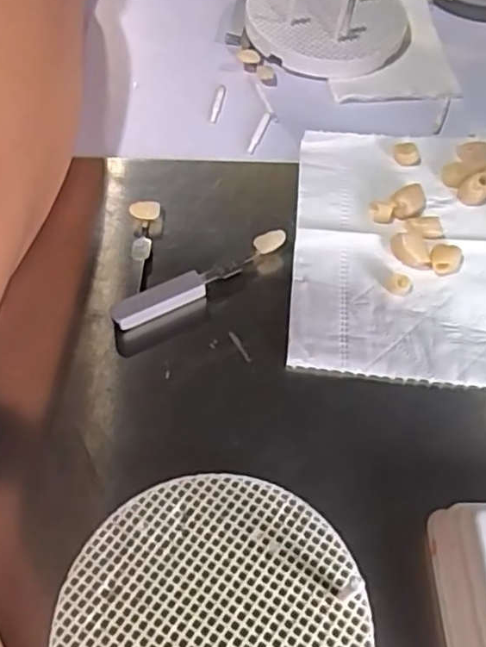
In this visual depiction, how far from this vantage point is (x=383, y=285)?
8.76 inches

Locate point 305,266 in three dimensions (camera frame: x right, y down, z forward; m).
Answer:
(0.023, -0.021, 0.227)

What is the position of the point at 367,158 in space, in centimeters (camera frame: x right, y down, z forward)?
(5.2, -6.9, 26.0)

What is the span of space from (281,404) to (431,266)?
7.7 cm

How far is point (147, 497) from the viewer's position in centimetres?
17.4

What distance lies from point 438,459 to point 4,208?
155 mm

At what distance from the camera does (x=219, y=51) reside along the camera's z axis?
30.2cm

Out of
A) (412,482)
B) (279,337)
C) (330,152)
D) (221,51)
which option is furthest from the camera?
(221,51)

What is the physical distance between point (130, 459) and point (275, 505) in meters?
0.047

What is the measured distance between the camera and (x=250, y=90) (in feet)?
0.942

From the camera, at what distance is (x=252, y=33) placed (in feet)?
0.960

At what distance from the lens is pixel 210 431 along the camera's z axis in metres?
0.195

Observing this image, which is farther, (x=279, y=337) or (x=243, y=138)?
(x=243, y=138)

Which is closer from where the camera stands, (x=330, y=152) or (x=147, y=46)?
(x=330, y=152)

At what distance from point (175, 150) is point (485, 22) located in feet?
0.594

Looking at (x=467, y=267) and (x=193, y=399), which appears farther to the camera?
(x=467, y=267)

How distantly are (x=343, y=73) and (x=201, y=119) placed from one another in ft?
0.233

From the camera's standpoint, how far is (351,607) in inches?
6.29

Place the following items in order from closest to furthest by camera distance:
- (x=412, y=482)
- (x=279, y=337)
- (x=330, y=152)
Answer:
(x=412, y=482) < (x=279, y=337) < (x=330, y=152)

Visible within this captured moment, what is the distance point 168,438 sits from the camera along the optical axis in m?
0.194

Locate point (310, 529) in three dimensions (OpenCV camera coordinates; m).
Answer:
(0.018, 0.055, 0.170)

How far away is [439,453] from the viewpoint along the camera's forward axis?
7.63 inches

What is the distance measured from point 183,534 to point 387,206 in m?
0.143
